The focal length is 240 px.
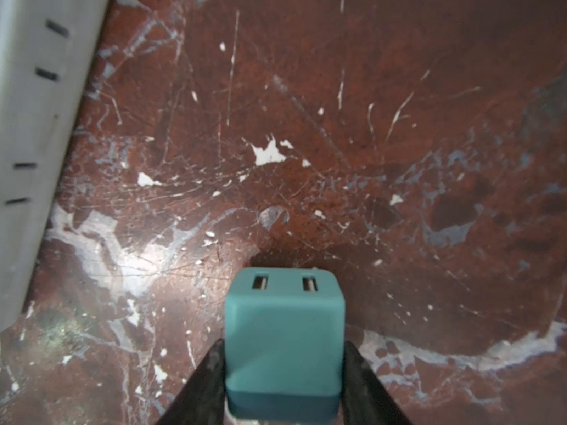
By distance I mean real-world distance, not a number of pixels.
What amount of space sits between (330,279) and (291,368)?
31mm

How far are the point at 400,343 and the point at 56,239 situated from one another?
156 millimetres

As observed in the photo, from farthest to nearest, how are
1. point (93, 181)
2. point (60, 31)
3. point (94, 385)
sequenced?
point (94, 385), point (93, 181), point (60, 31)

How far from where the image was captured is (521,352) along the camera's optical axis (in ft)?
0.348

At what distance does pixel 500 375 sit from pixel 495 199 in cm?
7.7

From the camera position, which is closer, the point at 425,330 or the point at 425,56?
the point at 425,56

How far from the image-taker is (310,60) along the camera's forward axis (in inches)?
3.33

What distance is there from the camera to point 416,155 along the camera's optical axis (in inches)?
3.55

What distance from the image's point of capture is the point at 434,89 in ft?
0.281

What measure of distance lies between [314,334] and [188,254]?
5.9 cm

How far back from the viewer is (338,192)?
0.308 ft

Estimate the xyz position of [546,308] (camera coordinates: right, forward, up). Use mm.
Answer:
(109, 101, -37)

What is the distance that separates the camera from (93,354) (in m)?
0.114

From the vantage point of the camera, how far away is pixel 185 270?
0.338ft

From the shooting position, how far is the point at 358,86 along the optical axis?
86 millimetres

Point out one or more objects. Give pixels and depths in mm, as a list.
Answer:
- teal cube plug (285, 331): 78 mm

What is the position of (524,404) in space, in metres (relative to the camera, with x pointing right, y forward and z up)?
(0.111, 0.112, -0.082)
